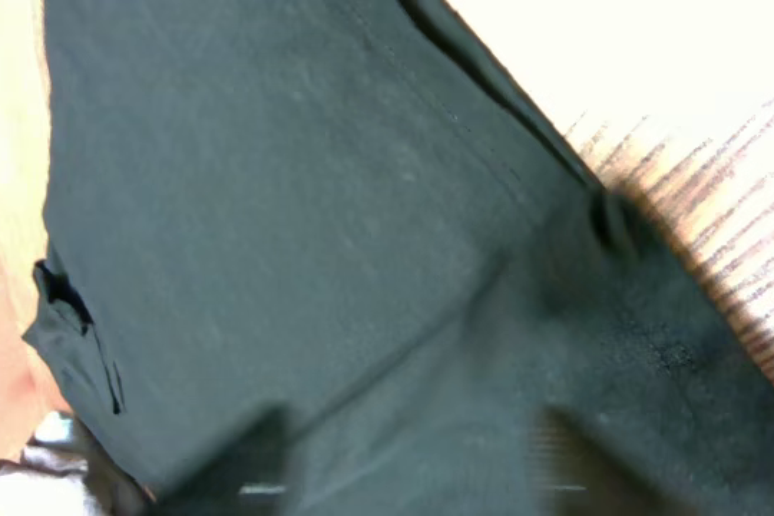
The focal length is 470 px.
the black T-shirt at (317, 215) left-right relation to gripper:
Left
camera depth of the black T-shirt at (317, 215):
18 cm
